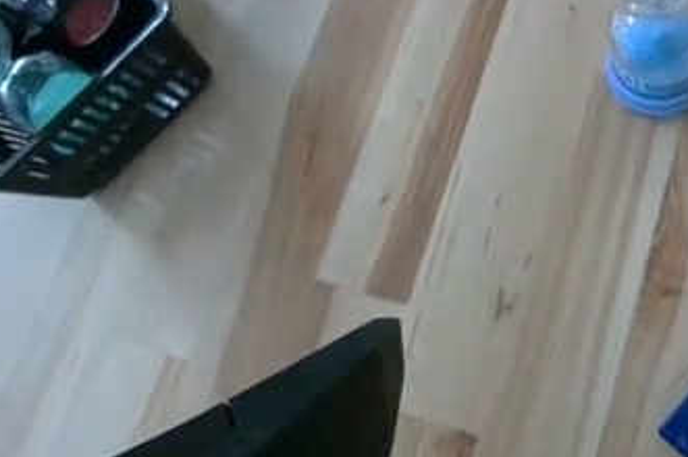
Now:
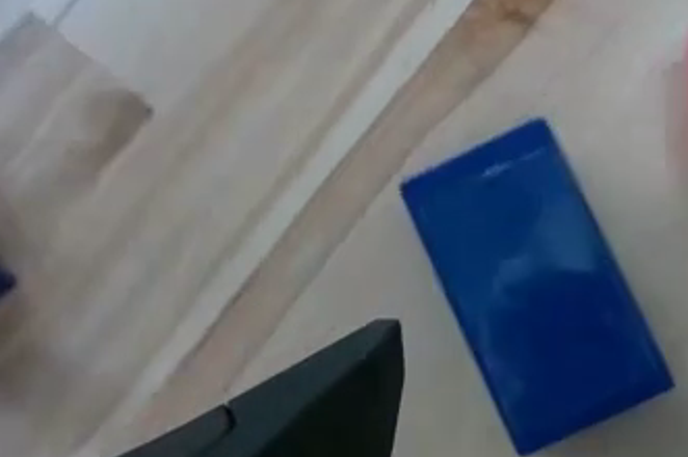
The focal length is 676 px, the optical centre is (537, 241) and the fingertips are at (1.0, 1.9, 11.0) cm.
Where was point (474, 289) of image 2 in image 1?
out of view
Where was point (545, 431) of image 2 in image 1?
out of view
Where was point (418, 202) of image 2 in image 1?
[676, 438]
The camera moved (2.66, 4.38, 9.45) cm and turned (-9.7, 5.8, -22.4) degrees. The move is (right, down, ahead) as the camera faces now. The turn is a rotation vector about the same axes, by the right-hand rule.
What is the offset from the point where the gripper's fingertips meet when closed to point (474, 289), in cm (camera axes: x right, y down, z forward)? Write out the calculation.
In image 1: out of view, so can't triangulate
Depth by eye ≈ 13.6 cm
Right of the camera = (x - centre x) · depth / focal length = (474 - 537) · 13.6 / 676 = -1.3 cm
Down from the camera = (y - centre y) · depth / focal length = (289 - 241) · 13.6 / 676 = 1.0 cm
From the fingertips = (right, down, depth) - fingertips = (-1.3, 1.0, 13.6) - (1.0, 1.9, 11.0) = (-2.3, -0.9, 2.6) cm
Would the fingertips close on that exact spot? no
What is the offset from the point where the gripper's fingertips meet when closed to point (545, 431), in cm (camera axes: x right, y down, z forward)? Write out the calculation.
In image 1: out of view, so can't triangulate
Depth by eye ≈ 13.3 cm
Right of the camera = (x - centre x) · depth / focal length = (545 - 537) · 13.3 / 676 = 0.2 cm
Down from the camera = (y - centre y) · depth / focal length = (431 - 241) · 13.3 / 676 = 3.7 cm
From the fingertips = (right, down, depth) - fingertips = (0.2, 3.7, 13.3) - (1.0, 1.9, 11.0) = (-0.8, 1.8, 2.3) cm
Would the fingertips close on that exact spot? no
